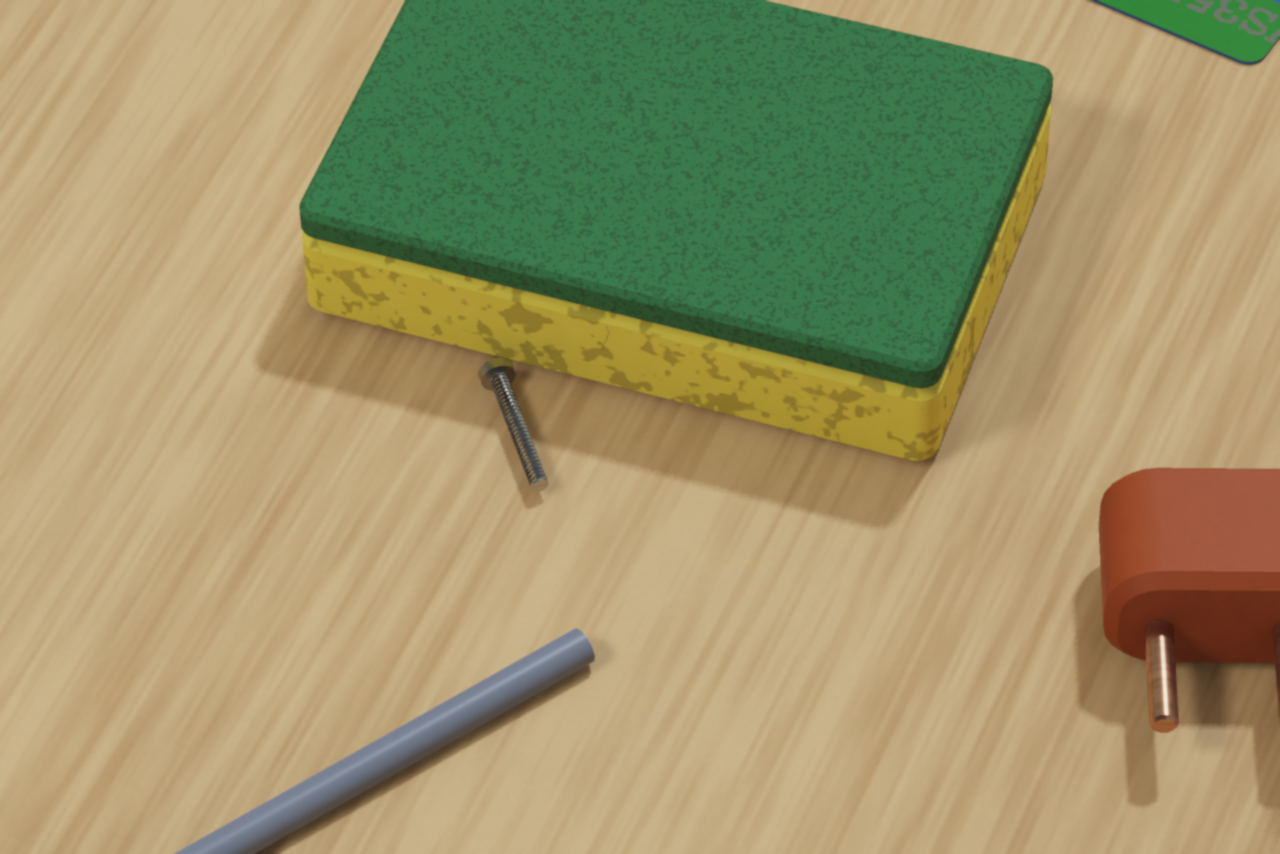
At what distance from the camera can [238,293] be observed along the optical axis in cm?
79.7

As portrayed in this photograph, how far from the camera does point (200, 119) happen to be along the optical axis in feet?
2.697

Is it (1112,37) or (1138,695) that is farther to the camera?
(1112,37)

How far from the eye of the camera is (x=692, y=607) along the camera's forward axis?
2.477 ft

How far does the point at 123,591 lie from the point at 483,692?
0.200 feet

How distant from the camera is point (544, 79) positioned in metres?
0.793

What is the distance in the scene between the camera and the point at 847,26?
80.0cm

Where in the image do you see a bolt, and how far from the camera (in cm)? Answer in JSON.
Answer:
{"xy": [500, 383], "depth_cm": 77.9}

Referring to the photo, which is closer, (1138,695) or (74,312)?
(1138,695)

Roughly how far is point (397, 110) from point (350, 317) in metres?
0.034

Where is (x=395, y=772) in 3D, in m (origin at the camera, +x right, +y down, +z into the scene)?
(-0.036, 0.051, 0.733)

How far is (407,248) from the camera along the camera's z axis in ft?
2.535

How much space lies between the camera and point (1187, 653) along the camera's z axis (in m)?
0.743

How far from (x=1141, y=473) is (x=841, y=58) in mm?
94

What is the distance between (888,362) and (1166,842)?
86 mm

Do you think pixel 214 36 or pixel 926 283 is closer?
pixel 926 283

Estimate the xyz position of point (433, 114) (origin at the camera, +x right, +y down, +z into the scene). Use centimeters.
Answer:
(-3.3, -5.0, 78.8)

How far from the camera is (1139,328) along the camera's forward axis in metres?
0.790
